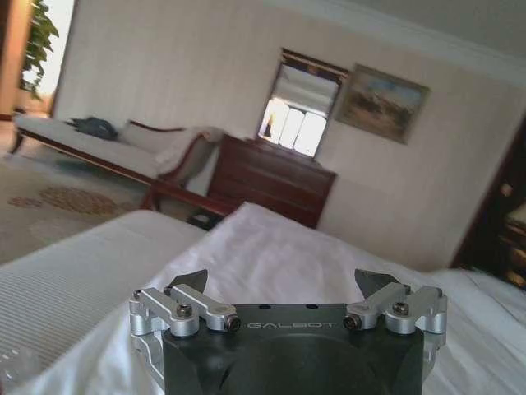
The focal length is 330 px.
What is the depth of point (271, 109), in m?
3.50
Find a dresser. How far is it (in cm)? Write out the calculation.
Location: (267, 176)
Opposite edges: (217, 164), (327, 196)
Apparent size = sqrt((327 - 217)**2 + (196 - 164)**2) = 115 px
Real size ~ 113.2 cm
Distance from the camera = focal length * real size / apparent size = 330 * 113.2 / 115 = 324.8 cm
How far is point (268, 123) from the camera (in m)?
3.53
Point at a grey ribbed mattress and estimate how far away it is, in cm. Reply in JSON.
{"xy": [59, 290], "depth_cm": 85.2}
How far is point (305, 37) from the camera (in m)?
3.38
